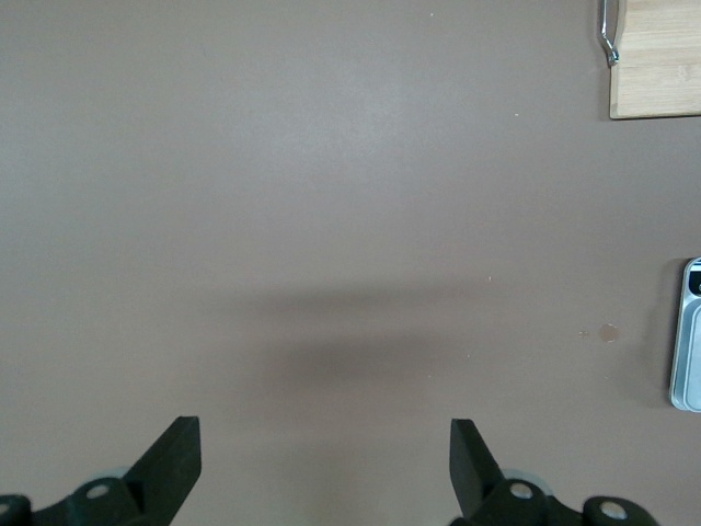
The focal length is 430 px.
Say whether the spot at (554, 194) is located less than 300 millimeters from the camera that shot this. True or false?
False
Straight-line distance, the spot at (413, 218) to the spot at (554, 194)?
About 177 millimeters
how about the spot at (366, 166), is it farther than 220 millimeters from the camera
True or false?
True
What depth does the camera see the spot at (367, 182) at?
About 520 millimeters
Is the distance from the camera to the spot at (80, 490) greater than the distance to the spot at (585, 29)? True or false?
False
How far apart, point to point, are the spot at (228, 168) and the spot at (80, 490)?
About 459 millimeters
